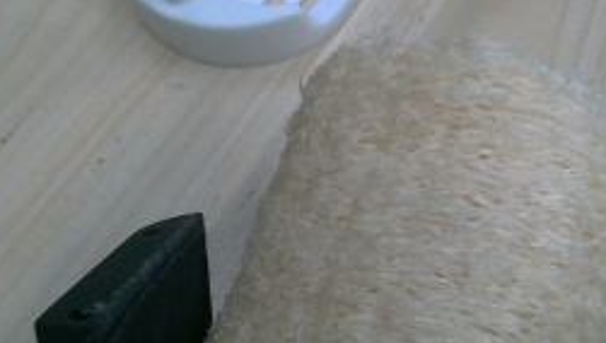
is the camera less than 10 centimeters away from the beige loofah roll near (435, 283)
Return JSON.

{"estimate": true}

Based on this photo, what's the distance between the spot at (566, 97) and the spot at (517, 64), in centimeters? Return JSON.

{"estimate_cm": 0.8}

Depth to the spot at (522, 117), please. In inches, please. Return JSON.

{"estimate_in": 2.6}

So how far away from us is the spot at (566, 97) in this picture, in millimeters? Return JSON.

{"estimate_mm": 70}

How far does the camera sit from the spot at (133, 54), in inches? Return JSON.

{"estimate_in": 6.1}

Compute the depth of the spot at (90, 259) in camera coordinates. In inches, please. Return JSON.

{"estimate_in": 5.1}

